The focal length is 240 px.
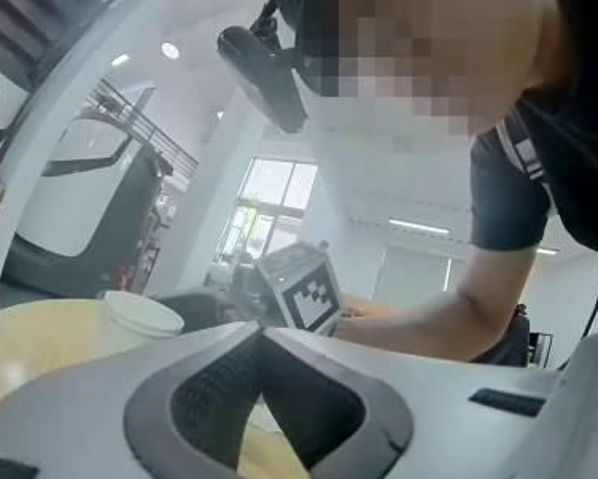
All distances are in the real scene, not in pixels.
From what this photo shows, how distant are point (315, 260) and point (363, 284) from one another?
5.959m

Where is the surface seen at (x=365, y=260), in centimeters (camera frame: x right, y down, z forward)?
(163.3, 52.5, 600.4)

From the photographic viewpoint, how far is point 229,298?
237mm

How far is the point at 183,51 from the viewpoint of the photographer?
4455 millimetres

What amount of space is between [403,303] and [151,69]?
356.07 inches

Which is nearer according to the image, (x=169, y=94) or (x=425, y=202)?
(x=425, y=202)

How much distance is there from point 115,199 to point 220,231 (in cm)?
64.1

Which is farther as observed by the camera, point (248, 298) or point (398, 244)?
point (398, 244)

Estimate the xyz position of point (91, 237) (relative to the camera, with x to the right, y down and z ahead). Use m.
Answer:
(-1.090, 0.027, 1.004)

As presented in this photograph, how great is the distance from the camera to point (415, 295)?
5.648 m

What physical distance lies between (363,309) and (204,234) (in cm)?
483.0

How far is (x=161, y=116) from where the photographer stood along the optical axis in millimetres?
5991

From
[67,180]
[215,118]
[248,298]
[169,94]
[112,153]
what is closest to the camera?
[248,298]

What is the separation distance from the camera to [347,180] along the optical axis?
434.1 centimetres

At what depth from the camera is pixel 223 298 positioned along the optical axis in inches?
9.43

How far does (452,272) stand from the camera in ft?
18.318

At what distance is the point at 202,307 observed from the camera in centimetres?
23.2
